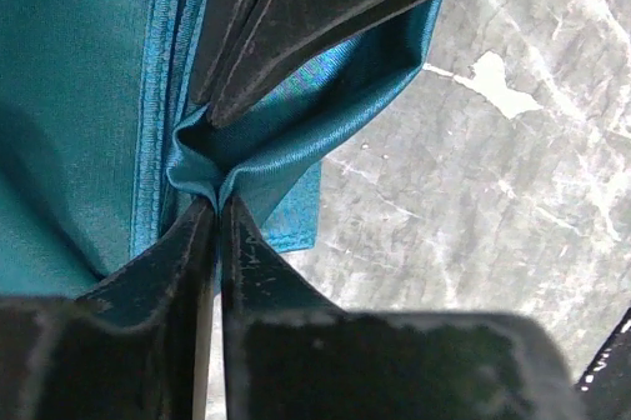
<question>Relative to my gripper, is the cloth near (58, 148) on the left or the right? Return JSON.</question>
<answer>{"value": "left"}</answer>
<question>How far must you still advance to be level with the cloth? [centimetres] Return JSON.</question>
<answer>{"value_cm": 1.5}</answer>
